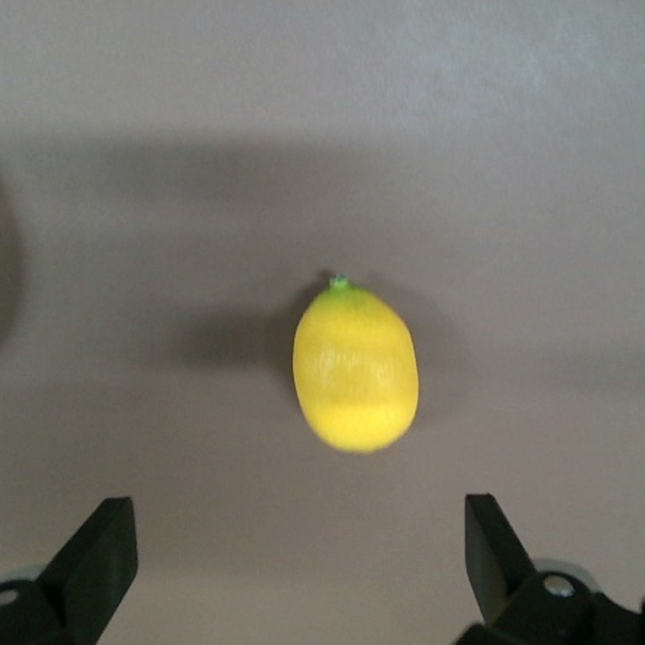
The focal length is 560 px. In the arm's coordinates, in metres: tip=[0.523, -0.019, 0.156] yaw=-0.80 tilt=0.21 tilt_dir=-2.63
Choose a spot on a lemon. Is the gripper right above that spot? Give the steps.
Lemon: pixel (355, 373)
Where the gripper would land: (324, 358)
Offset right in the picture ≈ 0.014 m
Offset up in the picture ≈ -0.005 m
Picture right, in the arm's axes = (cos(yaw), sin(yaw)) = (cos(-0.80), sin(-0.80)) = (0.697, -0.717)
Picture up, in the arm's axes = (-sin(yaw), cos(yaw)) = (0.717, 0.697)
Move = offset right * picture right + offset up * picture up = 0.014 * (0.697, -0.717) + (-0.005) * (0.717, 0.697) = (0.006, -0.014) m
Target = tip + move = (0.523, -0.019) + (0.006, -0.014) = (0.529, -0.033) m
Length of the move = sqrt(0.006^2 + (-0.014)^2) = 0.015 m
Lined up (within 0.02 m)? 0.015 < 0.02, so yes
